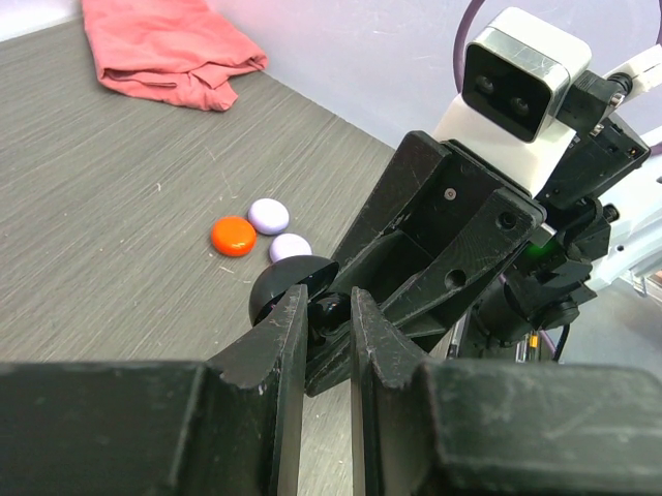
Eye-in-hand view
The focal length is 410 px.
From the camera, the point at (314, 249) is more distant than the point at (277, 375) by 426 millimeters.
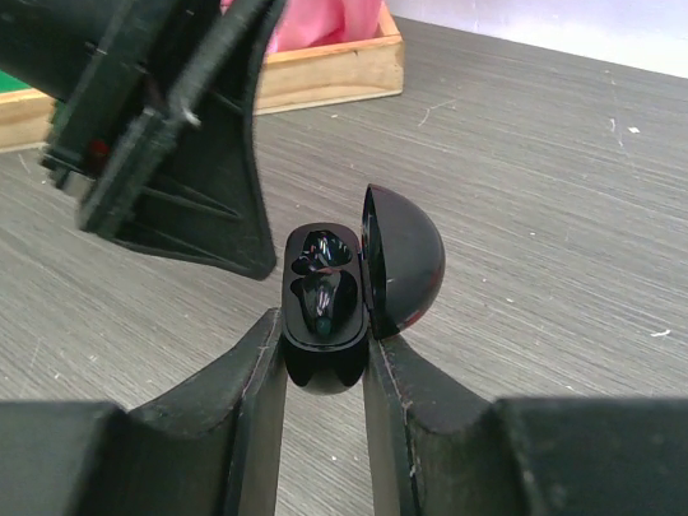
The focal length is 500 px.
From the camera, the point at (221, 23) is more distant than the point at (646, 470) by 117 millimeters.
